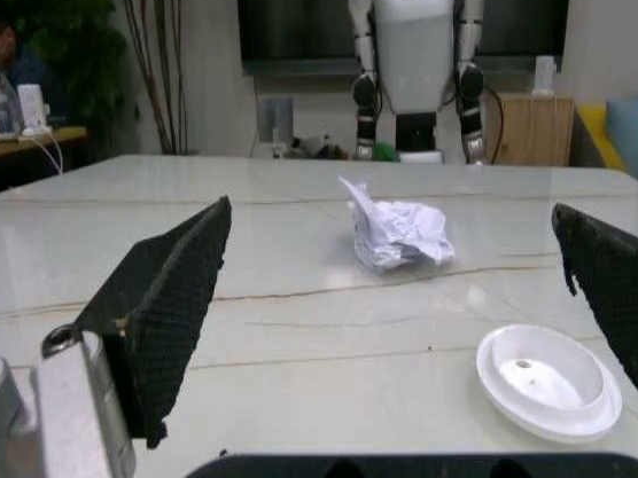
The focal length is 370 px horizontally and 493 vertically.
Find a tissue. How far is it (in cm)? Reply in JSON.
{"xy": [395, 228], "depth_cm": 45.1}
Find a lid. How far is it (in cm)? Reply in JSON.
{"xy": [546, 378], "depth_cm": 28.2}
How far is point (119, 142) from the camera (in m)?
2.796
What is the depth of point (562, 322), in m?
0.340
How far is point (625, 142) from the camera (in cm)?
182.1
